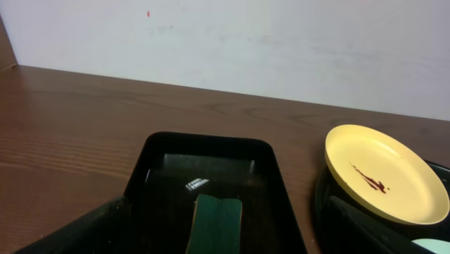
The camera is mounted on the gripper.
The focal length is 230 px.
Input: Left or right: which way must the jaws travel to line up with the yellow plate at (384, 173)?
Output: right
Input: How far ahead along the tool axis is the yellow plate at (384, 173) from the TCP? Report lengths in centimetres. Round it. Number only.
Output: 22
